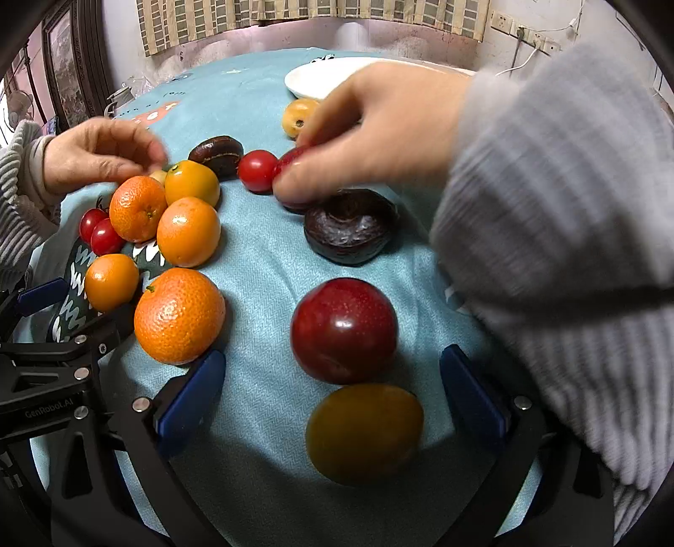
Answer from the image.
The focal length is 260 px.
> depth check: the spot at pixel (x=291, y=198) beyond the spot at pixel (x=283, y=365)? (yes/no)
Yes
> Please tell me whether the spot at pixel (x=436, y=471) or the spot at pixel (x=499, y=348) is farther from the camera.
The spot at pixel (x=499, y=348)
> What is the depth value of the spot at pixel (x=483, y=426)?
~2.5 inches
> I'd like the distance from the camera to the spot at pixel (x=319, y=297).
~3.6 inches
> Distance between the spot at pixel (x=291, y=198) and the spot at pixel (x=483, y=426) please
~5.1 inches
